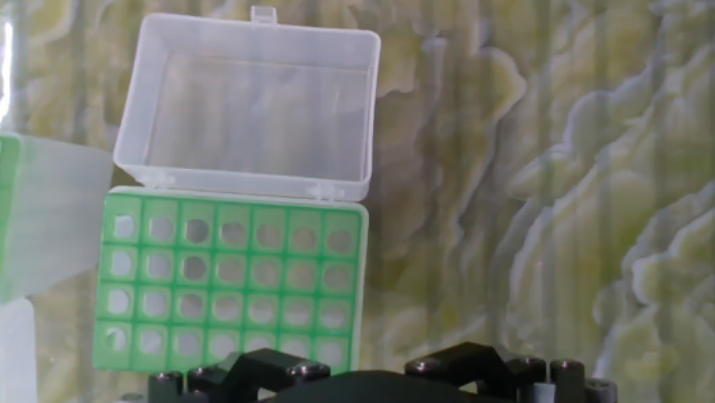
> At what distance from the camera does pixel (610, 164) appear? Reply in plain English.
Measured from the camera, pixel (610, 164) is 423 millimeters away.
> Give the depth of pixel (665, 144) relative to the camera. Reply in plain English.
Looking through the camera, pixel (665, 144) is about 422 millimeters away.
> Say which is more distant from the camera: pixel (12, 185) or pixel (421, 95). Reply in plain English.
Ranking pixel (12, 185) and pixel (421, 95) by depth, the farther comes out as pixel (421, 95).
> From the camera, how far is pixel (610, 97)? Reply in plain English.
In camera coordinates, pixel (610, 97) has a depth of 422 millimeters.
> Please compute the straight-line distance between pixel (224, 70) and pixel (610, 164). Reply in plain English.
The direct distance between pixel (224, 70) and pixel (610, 164) works out to 276 millimeters.
> Pixel (678, 206) — depth? Reply in plain English.
Along the camera's viewing axis, pixel (678, 206) is 424 millimeters out.
> Give me the range from the camera to pixel (224, 70). Reply in plain English.
From the viewpoint of this photo, pixel (224, 70) is 424 millimeters away.
